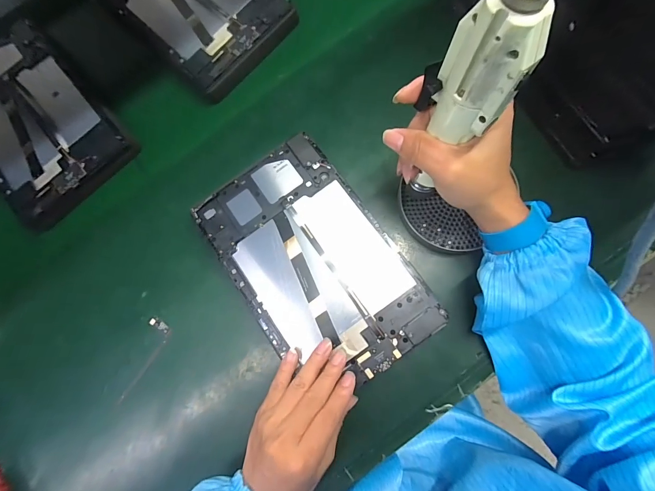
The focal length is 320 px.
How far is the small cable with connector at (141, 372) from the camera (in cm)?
34.0
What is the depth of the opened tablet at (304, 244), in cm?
31.4
